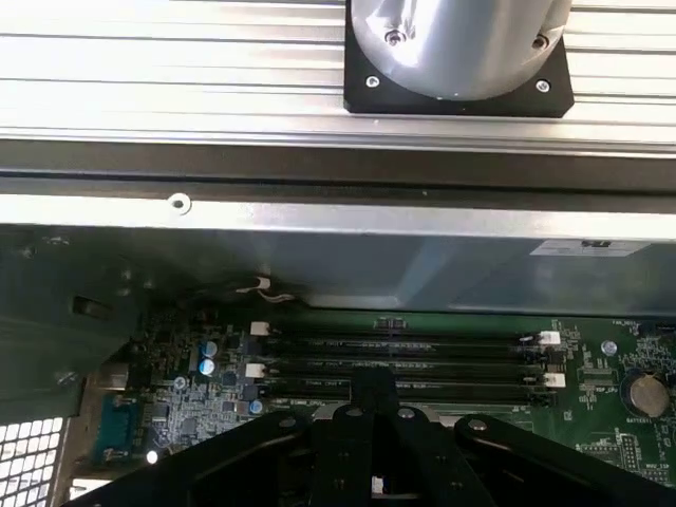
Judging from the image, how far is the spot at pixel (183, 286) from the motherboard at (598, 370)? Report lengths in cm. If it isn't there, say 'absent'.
21.5

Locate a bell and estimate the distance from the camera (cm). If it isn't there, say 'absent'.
absent

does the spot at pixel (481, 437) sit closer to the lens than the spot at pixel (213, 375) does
yes

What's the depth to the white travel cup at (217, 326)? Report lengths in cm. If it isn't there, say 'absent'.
absent

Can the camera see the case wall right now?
yes

